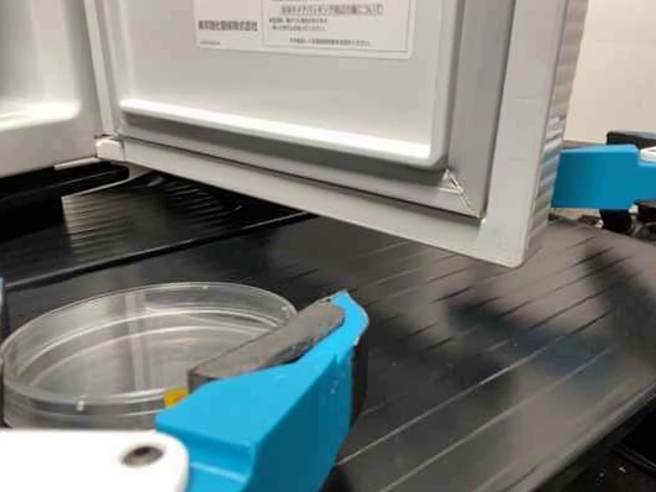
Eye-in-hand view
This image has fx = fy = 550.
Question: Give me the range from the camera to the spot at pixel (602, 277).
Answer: 32.2 cm

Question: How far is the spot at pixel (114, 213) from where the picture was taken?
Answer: 41.9 cm

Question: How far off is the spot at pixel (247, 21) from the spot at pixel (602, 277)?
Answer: 24.3 cm

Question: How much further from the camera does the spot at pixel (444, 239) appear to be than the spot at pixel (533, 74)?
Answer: 4.5 cm

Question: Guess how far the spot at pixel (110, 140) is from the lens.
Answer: 42.9 cm

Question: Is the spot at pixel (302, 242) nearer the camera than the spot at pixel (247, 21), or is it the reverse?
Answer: the spot at pixel (247, 21)

